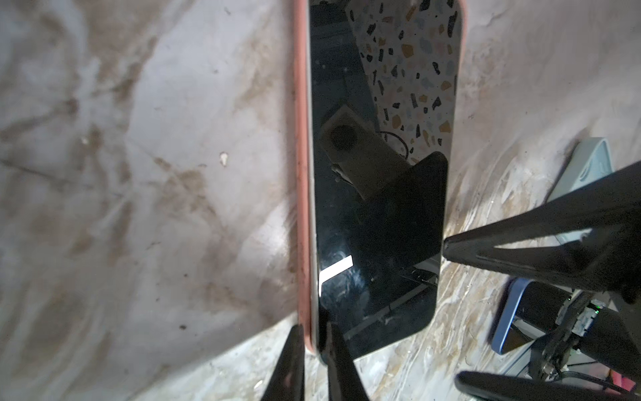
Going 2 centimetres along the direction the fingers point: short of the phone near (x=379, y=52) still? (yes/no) yes
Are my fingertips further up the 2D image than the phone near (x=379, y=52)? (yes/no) no
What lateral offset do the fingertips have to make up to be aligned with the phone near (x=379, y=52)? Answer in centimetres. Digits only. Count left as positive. -2.5
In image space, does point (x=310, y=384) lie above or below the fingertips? below
